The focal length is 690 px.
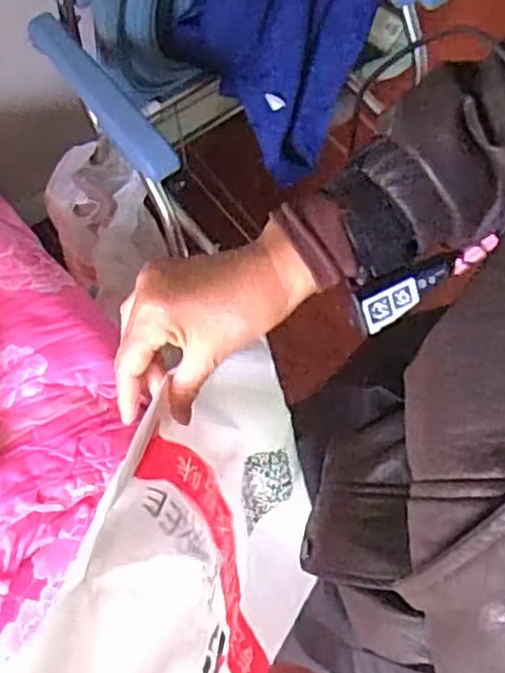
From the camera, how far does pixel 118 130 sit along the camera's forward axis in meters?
0.908

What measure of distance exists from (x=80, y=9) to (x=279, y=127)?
0.373 m

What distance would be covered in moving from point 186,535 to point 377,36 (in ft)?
4.169

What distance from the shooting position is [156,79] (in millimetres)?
1097

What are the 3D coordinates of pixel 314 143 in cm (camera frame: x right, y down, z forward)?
(10.1, -33.5, 123.0)

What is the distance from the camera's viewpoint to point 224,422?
1.675ft

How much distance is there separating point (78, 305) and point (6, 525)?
29.2cm

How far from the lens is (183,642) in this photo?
40.9 centimetres

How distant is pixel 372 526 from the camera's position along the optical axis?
1.412 ft

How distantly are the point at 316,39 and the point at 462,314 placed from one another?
0.943 m

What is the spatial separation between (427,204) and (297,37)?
762 mm

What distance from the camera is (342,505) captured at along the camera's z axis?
1.450 feet

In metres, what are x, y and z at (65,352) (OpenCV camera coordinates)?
(-0.234, 0.020, 0.838)

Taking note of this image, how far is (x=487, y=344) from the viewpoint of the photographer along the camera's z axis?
0.268 m

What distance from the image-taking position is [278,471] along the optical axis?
0.562 m

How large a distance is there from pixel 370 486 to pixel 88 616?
189 millimetres

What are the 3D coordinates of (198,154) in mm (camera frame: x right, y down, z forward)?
(-122, -389, 1481)

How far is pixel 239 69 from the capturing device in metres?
1.107
